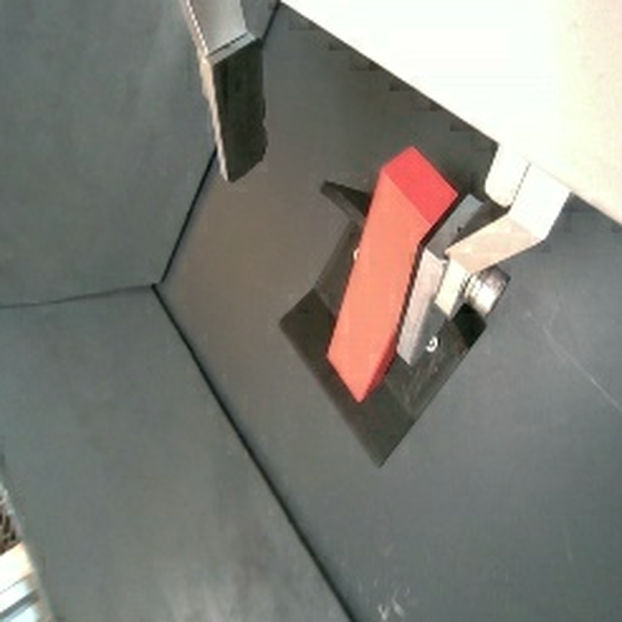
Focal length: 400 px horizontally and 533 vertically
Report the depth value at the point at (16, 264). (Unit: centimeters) The distance from the camera to the point at (16, 264) is 43.1 centimeters.
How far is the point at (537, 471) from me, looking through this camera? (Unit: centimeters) Along the camera's viewing axis, the point at (537, 471) is 27.5 centimeters out.
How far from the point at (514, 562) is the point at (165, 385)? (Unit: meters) Measured in 3D, the distance from the point at (165, 385) to the point at (514, 562) is 0.343 meters.
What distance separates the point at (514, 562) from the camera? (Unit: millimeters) The z-distance from the camera to the point at (514, 562) is 287 millimeters.
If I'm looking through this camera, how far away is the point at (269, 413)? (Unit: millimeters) The point at (269, 413) lies at roughly 392 millimeters from the camera.
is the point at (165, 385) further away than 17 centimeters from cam Yes.
